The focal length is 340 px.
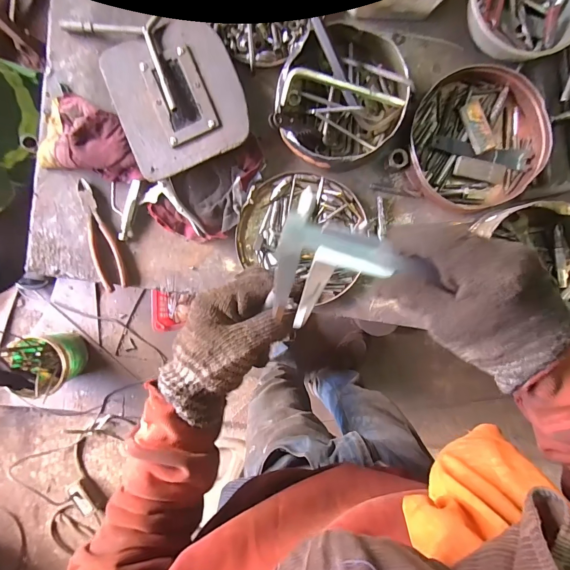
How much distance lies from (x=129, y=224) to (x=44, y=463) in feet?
3.900

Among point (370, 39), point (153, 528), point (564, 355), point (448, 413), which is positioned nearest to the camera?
point (564, 355)

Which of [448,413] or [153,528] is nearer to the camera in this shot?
[153,528]

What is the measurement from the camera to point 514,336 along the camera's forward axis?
9.30 inches

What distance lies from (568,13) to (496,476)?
24.11 inches

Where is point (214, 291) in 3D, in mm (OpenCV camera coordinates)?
(-65, 6, 313)

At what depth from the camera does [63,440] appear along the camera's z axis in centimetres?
123.6

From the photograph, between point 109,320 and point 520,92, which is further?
point 109,320

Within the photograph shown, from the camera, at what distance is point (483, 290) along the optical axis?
0.754 ft

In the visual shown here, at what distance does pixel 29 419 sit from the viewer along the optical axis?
1.207m

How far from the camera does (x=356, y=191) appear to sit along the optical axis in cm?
52.9

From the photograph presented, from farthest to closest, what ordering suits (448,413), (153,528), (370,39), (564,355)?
(448,413) → (370,39) → (153,528) → (564,355)

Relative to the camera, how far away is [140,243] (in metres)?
0.539

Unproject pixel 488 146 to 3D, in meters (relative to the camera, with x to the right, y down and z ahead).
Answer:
(0.300, -0.204, 0.504)

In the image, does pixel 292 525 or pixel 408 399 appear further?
pixel 408 399

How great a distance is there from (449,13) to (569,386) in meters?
0.552

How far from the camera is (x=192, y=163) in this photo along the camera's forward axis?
1.631 ft

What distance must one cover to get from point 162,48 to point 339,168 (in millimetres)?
310

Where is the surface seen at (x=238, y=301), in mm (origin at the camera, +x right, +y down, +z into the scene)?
(-42, 15, 309)

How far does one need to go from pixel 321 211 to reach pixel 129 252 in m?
0.307

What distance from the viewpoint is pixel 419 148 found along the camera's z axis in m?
0.519

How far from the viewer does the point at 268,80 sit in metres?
0.512

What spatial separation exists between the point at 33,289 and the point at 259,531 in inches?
49.05
